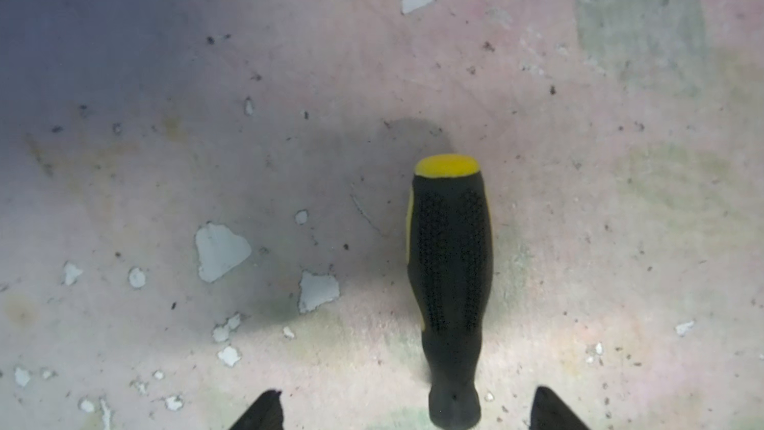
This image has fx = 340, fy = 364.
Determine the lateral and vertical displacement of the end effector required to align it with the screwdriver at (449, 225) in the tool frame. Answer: 0.010 metres right, 0.037 metres up
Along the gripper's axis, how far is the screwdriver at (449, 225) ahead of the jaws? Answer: 0.016 metres
